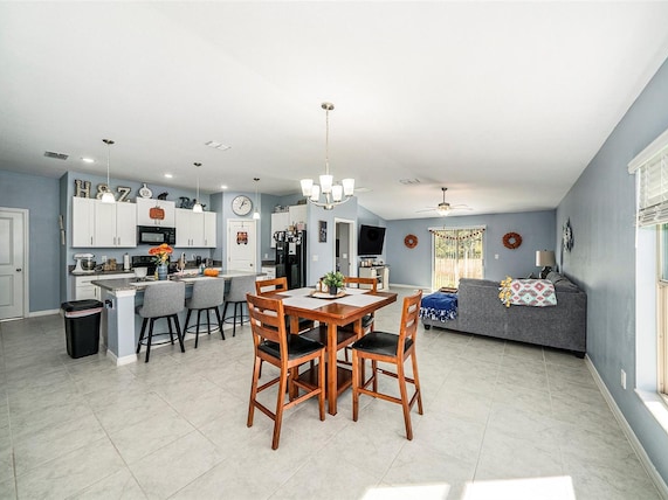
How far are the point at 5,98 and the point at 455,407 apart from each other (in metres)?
4.49

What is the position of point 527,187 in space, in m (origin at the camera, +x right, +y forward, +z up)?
(3.33, 5.25, 1.08)

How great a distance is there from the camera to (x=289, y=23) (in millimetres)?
1608

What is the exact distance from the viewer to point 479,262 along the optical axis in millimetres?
8633

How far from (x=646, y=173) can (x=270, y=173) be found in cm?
434

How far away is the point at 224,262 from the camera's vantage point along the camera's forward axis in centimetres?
674

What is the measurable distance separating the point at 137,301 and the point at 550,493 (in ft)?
13.1

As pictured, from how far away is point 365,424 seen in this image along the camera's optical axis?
218 centimetres

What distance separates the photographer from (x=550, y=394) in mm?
2632

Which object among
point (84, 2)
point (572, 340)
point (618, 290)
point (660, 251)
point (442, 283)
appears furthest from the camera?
point (442, 283)

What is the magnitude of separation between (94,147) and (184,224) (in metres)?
2.64

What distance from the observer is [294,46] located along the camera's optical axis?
179cm

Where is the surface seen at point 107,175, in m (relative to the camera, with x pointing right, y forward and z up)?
(-3.93, 5.30, 1.29)

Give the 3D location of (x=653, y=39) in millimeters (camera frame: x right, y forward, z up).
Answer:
(1646, 1564, 1089)

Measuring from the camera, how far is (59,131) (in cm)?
325

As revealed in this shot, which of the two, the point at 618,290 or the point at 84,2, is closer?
the point at 84,2

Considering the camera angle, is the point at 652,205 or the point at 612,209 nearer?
the point at 652,205

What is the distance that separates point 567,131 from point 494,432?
8.74 ft

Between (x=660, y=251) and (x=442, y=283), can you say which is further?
(x=442, y=283)

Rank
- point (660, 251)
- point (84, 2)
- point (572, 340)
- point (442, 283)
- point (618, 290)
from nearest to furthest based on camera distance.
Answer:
1. point (84, 2)
2. point (660, 251)
3. point (618, 290)
4. point (572, 340)
5. point (442, 283)

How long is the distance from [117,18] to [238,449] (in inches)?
101

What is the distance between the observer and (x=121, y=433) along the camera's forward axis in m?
2.07

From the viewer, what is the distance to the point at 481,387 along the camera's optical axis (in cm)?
278
